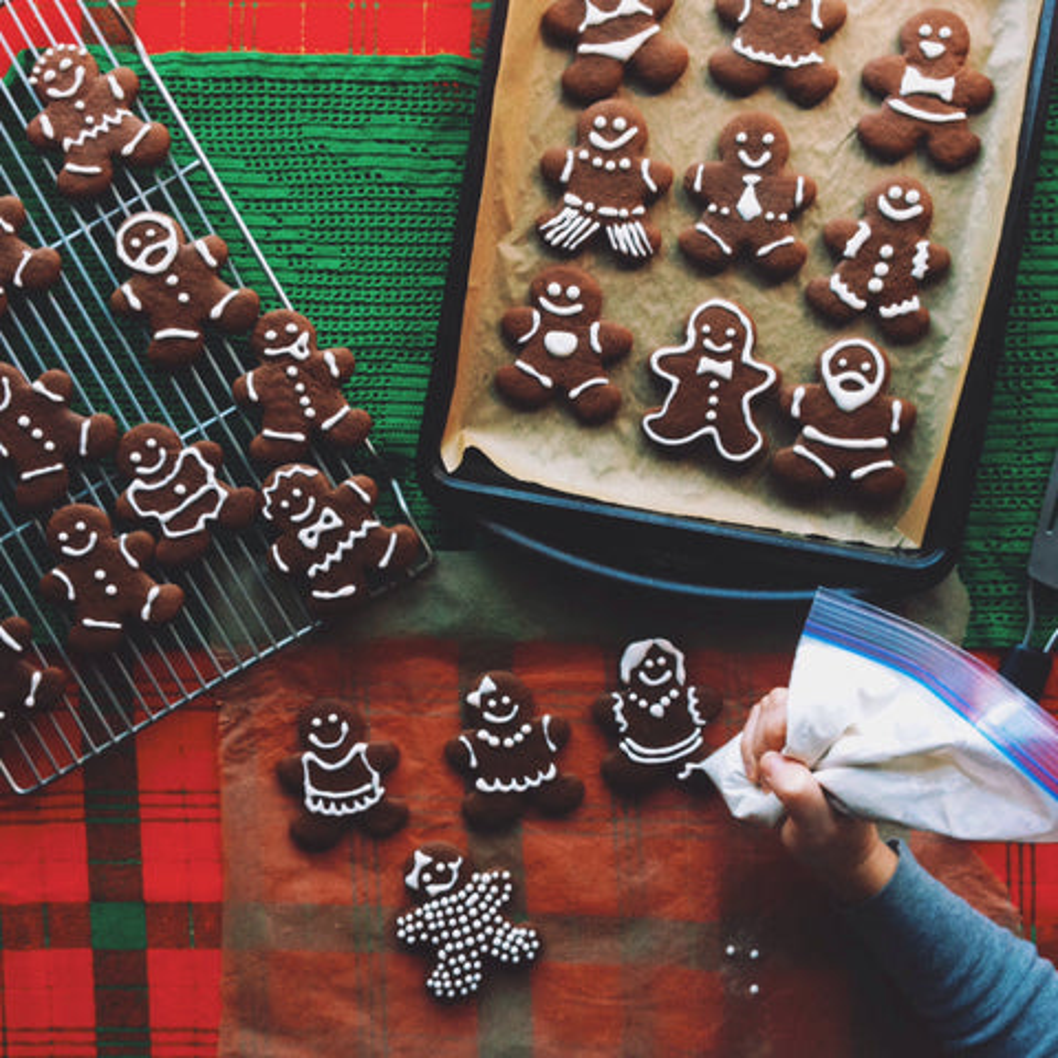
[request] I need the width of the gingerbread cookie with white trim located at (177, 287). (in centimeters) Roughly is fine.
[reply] approximately 6cm
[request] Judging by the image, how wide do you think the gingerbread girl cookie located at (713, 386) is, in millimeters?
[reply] approximately 65mm
